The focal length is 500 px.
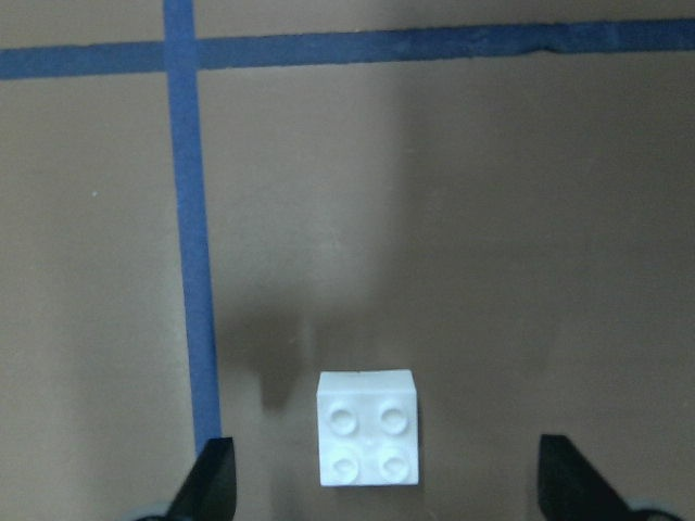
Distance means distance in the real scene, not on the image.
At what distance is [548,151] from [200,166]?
113mm

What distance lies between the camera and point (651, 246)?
16.5cm

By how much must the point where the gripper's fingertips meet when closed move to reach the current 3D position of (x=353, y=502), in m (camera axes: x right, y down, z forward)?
(-0.011, 0.028, 0.019)

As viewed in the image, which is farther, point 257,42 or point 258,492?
point 258,492

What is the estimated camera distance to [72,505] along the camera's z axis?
0.182 metres

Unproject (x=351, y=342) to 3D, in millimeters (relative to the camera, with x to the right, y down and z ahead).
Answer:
(0, 28, 172)

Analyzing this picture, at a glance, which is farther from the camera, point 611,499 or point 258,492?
point 258,492

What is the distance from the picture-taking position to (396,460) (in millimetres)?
154

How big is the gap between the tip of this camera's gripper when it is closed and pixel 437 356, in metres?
0.033

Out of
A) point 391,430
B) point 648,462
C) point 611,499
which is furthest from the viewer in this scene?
point 648,462

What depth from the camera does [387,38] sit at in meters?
0.158

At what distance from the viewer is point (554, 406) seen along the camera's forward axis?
0.172 m

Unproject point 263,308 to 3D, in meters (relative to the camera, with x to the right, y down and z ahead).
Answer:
(-0.030, 0.017, 0.171)

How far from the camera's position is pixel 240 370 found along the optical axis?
0.174m

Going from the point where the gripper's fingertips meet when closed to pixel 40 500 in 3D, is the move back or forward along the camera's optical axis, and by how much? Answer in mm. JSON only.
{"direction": "forward", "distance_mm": 21}

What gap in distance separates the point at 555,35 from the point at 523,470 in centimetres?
14.6

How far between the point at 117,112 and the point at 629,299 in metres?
0.179

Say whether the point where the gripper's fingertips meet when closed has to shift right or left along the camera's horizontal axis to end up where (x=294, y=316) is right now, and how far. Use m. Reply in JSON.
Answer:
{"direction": "left", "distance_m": 0.031}

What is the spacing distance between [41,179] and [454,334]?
0.147 meters

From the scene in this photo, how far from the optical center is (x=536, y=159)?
0.162 metres

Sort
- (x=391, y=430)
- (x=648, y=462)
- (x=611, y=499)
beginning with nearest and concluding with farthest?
(x=611, y=499), (x=391, y=430), (x=648, y=462)

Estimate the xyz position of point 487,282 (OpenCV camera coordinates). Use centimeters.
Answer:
(4.5, 0.8, 16.8)

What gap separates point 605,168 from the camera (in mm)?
162

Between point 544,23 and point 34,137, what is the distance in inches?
6.64

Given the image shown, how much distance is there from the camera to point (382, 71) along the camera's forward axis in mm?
160

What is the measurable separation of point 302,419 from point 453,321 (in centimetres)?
6.3

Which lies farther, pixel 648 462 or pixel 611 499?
pixel 648 462
